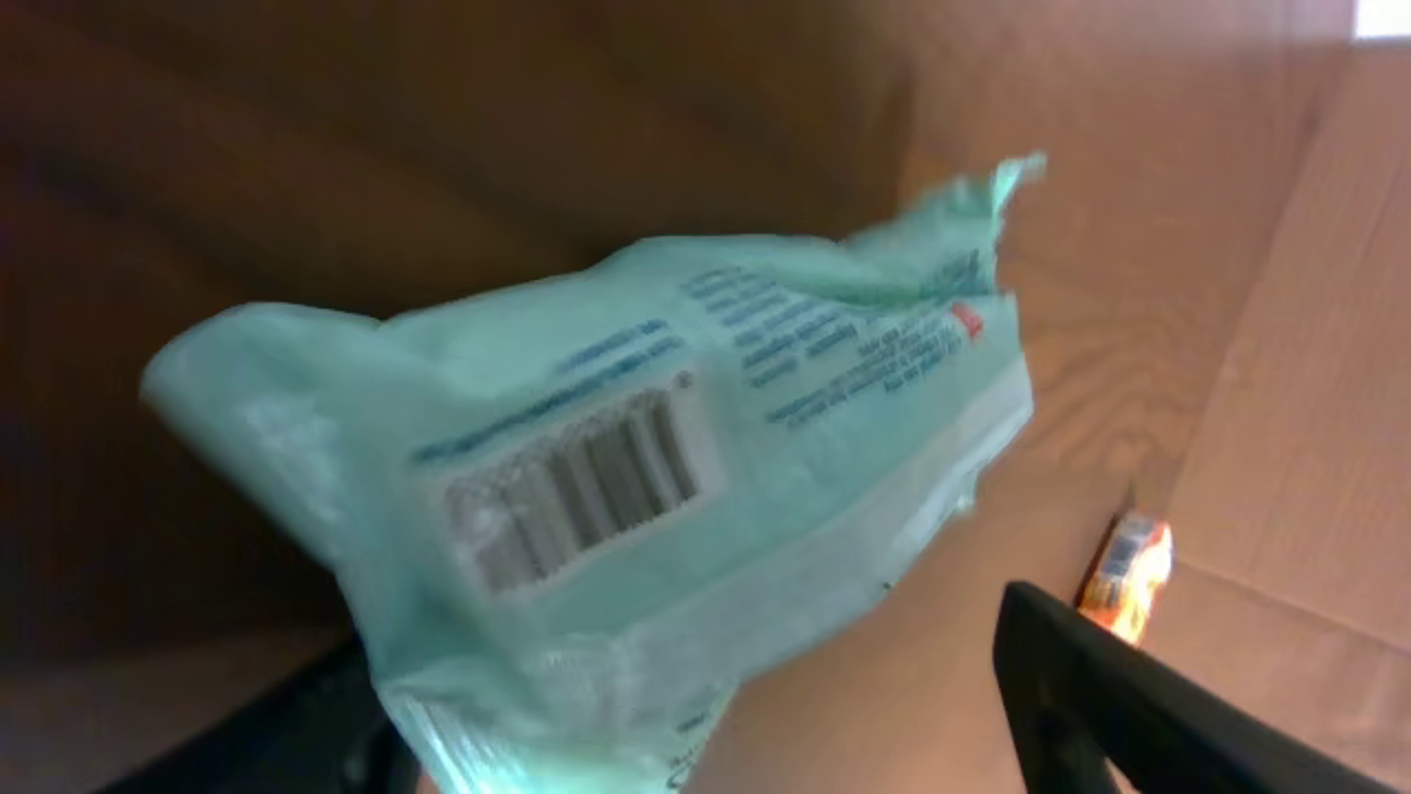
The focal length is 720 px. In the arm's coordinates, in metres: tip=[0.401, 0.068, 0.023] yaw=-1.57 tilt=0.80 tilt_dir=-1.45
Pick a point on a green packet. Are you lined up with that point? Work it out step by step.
Green packet: pixel (620, 466)
Going straight down, the gripper lands at: (559, 562)
Error right in the picture ≈ -0.013 m (measured in the arm's xy plane; from this camera angle, the point appears right of the landing spot)
Error up in the picture ≈ 0.033 m
Picture right, in the arm's axes = (cos(yaw), sin(yaw)) = (cos(-1.57), sin(-1.57)) = (0.001, -1.000)
Picture up, in the arm's axes = (-sin(yaw), cos(yaw)) = (1.000, 0.001)
Move = error right × picture right + error up × picture up = -0.013 × (0.001, -1.000) + 0.033 × (1.000, 0.001) = (0.033, 0.013) m
Goal = tip + move = (0.401, 0.068) + (0.033, 0.013) = (0.434, 0.081) m
Distance to move = √(0.033² + 0.013²) = 0.035 m
Lined up (within 0.02 m)? 0.035 ≥ 0.02, so no
